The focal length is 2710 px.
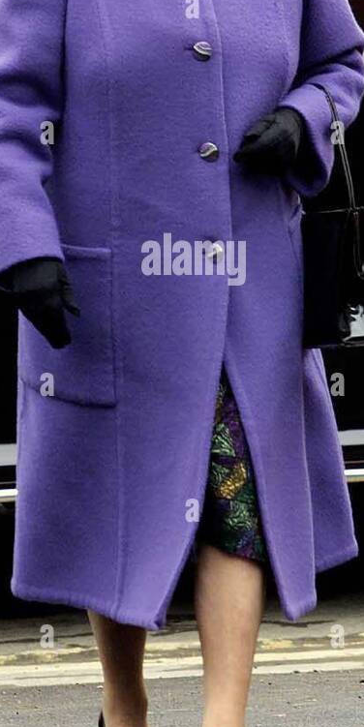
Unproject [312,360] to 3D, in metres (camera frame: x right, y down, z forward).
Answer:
(0.20, 0.00, 4.21)

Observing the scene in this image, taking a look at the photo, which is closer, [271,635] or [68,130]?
[68,130]

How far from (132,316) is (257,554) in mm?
401

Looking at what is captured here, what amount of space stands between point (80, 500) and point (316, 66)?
77cm

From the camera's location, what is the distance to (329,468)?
422 cm

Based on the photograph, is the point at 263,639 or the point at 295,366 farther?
the point at 263,639

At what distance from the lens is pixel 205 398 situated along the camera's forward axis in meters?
4.01

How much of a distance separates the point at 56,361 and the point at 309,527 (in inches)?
18.1

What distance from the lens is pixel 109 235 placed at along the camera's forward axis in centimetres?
403

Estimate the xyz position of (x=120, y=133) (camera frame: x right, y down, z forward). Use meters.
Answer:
(-0.09, -0.34, 4.02)

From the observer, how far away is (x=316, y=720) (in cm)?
482

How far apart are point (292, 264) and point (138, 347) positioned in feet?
0.90

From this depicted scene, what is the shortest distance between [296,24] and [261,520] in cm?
76

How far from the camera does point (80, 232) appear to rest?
13.3 ft

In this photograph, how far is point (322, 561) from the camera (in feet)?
13.8

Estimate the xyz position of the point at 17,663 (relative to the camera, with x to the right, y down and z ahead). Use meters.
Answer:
(-0.33, 0.59, 5.38)

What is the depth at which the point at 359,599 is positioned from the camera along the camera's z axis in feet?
19.7

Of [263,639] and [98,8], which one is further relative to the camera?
[263,639]

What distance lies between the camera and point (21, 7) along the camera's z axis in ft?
13.1

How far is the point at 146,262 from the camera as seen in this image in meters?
4.03

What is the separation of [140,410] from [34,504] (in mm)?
227
